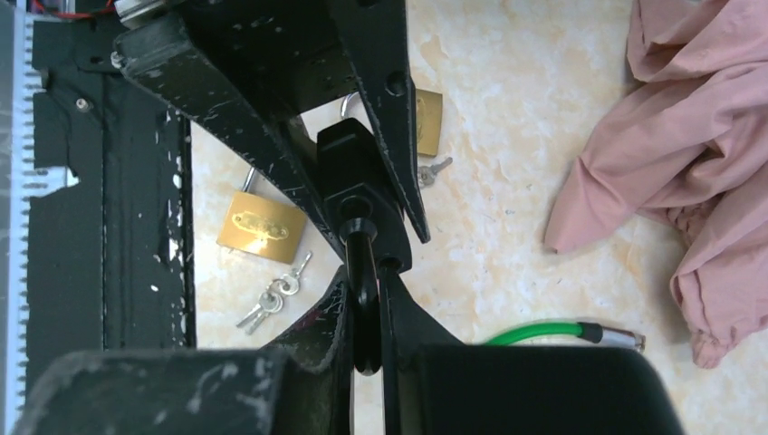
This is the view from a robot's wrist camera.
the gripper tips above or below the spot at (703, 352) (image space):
Above.
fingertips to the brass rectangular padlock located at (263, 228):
22.4 cm.
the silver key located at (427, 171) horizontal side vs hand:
Right.
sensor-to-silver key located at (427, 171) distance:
39.5 cm.
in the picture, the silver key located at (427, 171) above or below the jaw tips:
Above.
